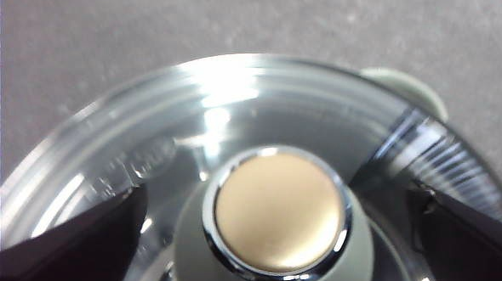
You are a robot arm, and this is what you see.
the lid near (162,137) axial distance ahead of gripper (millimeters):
82
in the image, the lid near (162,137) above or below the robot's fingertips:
above
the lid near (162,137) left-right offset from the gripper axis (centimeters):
6 left
